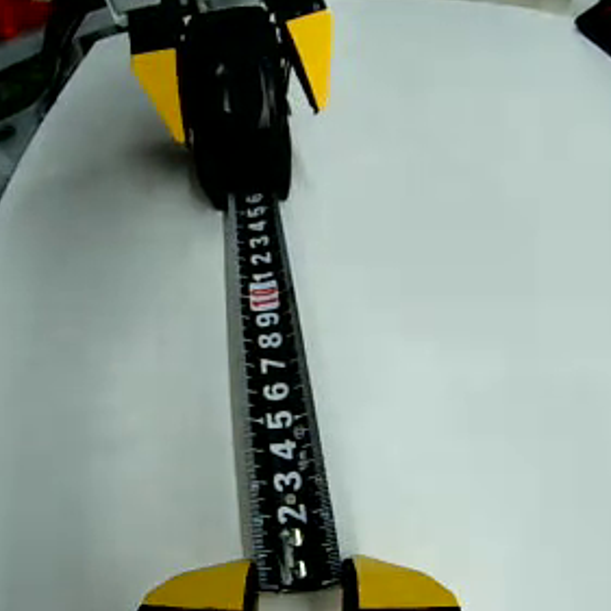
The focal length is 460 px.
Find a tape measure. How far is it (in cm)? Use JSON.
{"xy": [292, 535], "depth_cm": 12.0}
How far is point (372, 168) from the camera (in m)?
0.234
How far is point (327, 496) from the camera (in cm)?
12.8
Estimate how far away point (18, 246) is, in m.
0.223
